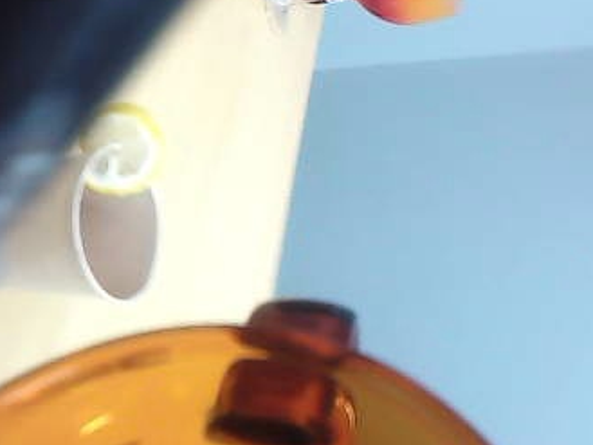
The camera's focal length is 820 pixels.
> Depth reading at the surface at 327,179, in feet? Digits only.
7.7
> Depth to the surface at 399,249, please. In feet, please. Digits only.
6.9
> Depth check: which is nearer the camera, the surface at 337,105 or the surface at 190,92?
surface at 190,92
> How far do you reckon the surface at 190,92 is from the surface at 575,364, in feet? Digits only.
4.5
> How far is the surface at 444,363 from me, looking through this camera, in feet? Digits only.
6.2
> Could you estimate how far the surface at 575,364 is from the camera, in feet? Digits only.
5.8
> How far is the surface at 294,213 from where the picture was taken, in feet? Digits only.
7.5
> how far the surface at 399,249 from the surface at 327,179
In feet, please. Digits only.
1.2
